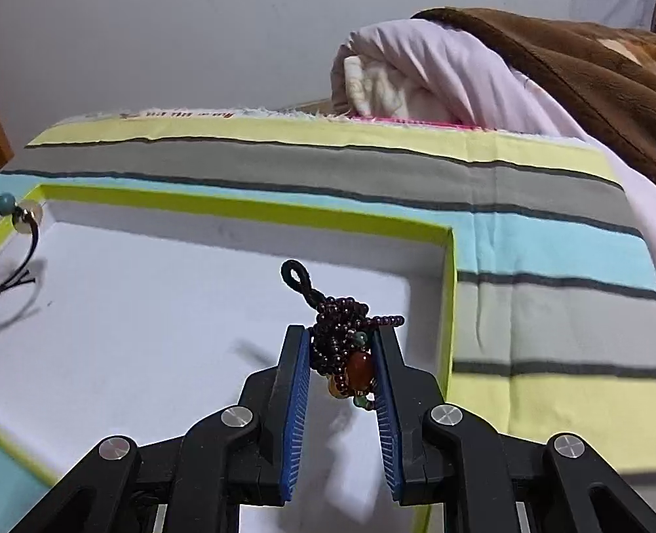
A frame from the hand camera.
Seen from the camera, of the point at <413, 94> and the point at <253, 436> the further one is the point at <413, 94>.
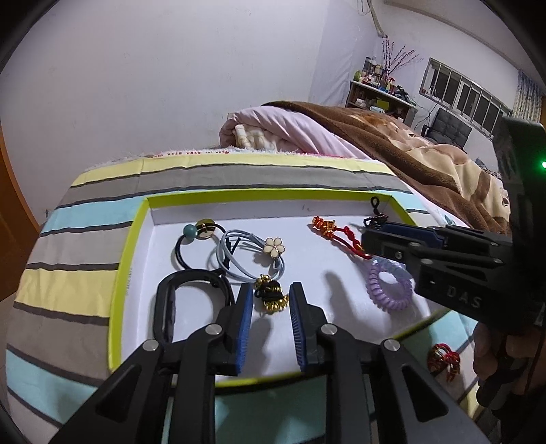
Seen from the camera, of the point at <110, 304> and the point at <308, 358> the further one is the point at <110, 304>.
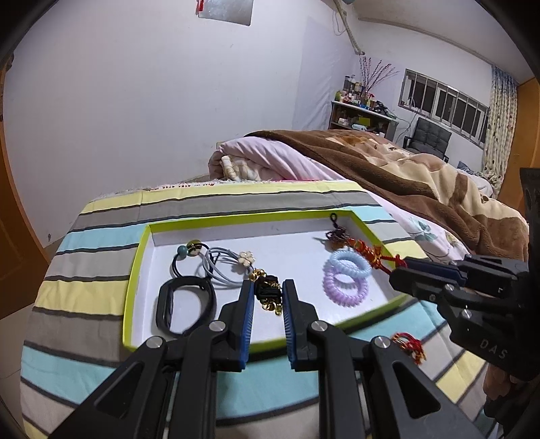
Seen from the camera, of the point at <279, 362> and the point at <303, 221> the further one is the point at <303, 221>.
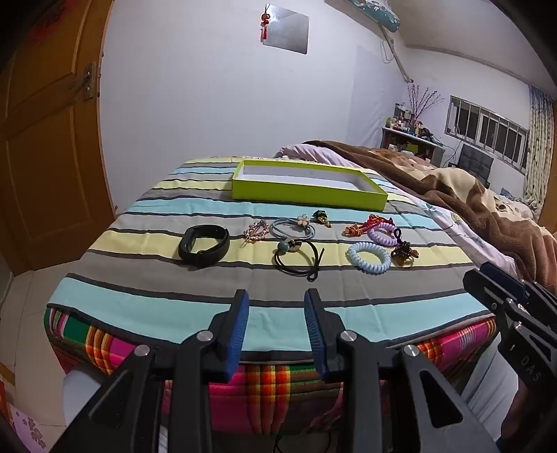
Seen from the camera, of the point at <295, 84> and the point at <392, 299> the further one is the point at <295, 84>.
